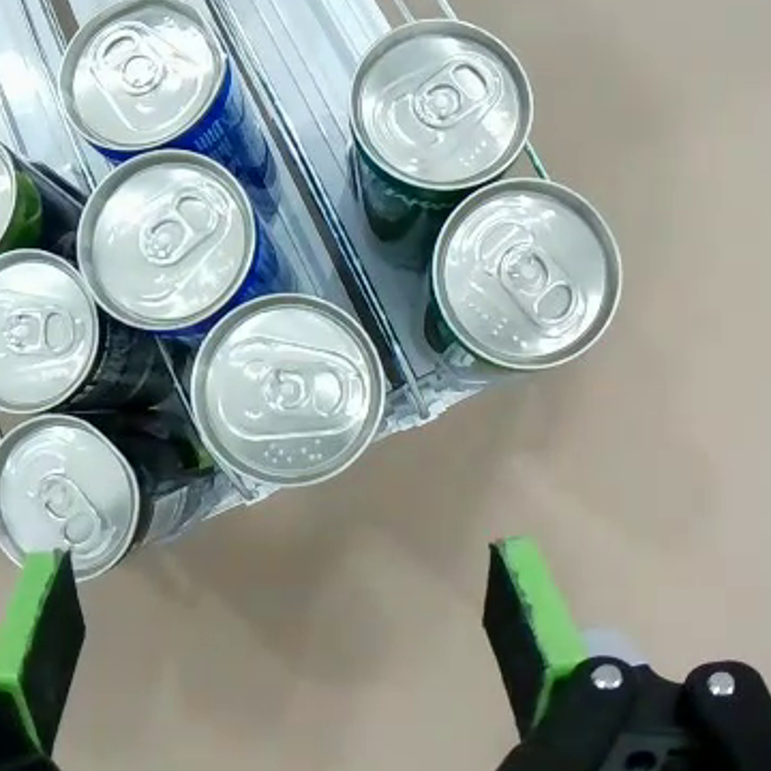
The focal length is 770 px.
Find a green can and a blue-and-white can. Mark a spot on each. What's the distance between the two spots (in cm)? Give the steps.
Green can: pixel (440, 88), depth ≈ 20.8 cm
Blue-and-white can: pixel (174, 243), depth ≈ 21.3 cm
Gap in the image plane ≈ 8.6 cm
Depth gap = 21.3 − 20.8 = 0.5 cm
Total distance = √(gap in the image plane² + depth gap²) = √(8.6² + 0.5²) = 8.6 cm
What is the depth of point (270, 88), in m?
0.36
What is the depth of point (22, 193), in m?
0.24
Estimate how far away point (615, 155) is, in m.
0.34
